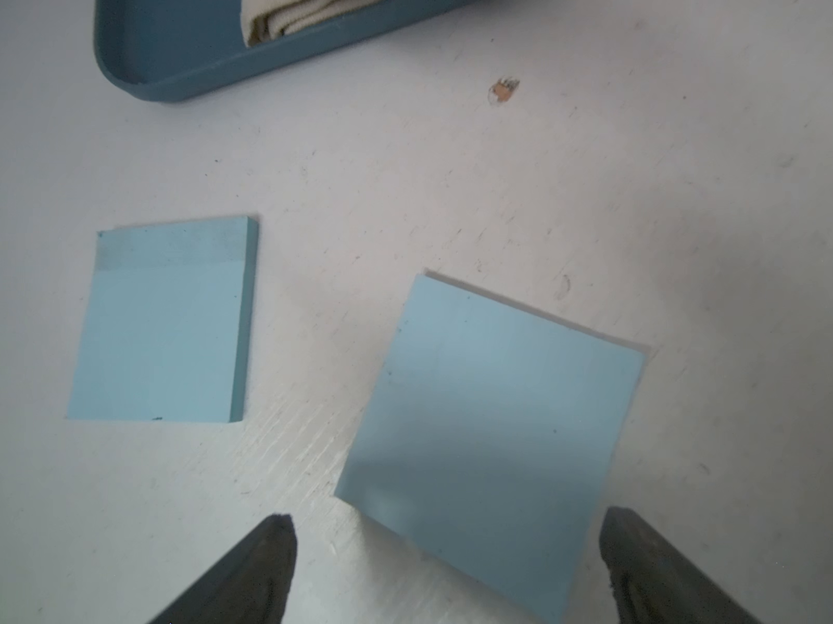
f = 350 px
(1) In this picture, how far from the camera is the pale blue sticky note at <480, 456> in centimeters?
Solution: 11.7 cm
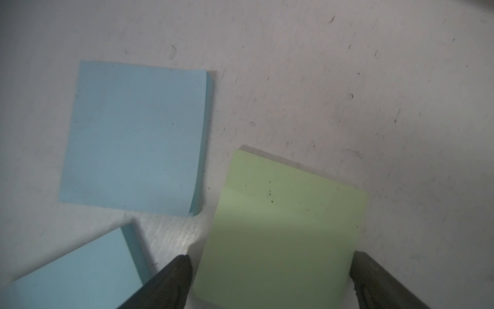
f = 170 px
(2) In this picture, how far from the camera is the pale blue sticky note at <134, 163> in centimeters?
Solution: 10.0 cm
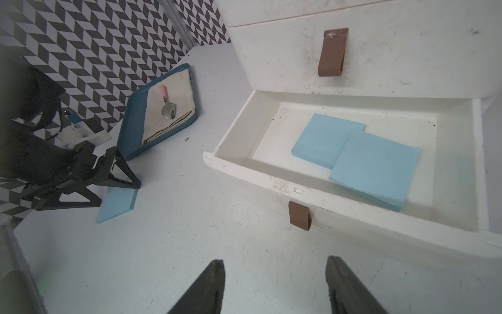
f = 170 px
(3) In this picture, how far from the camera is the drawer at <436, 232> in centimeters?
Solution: 11.2 cm
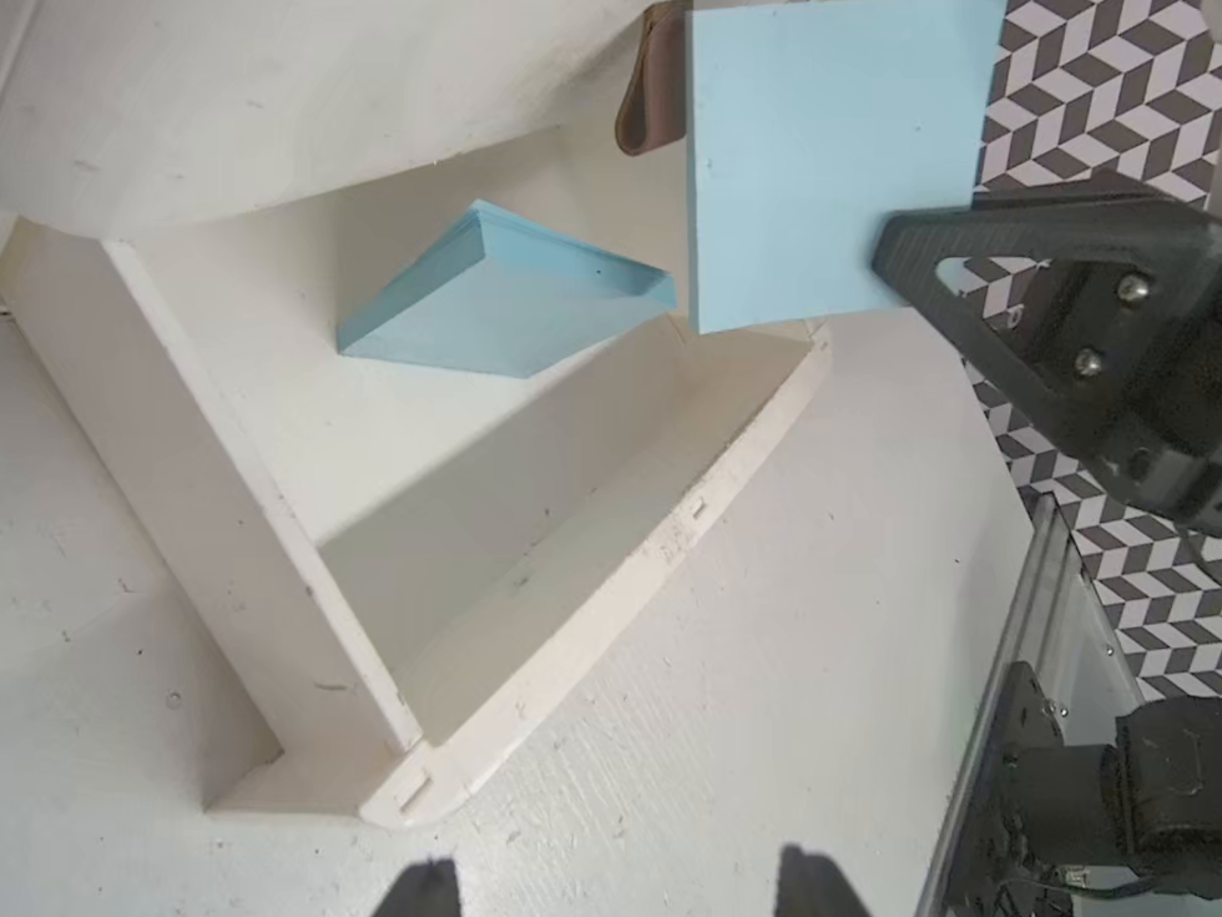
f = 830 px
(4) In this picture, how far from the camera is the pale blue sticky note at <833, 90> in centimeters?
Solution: 21.8 cm
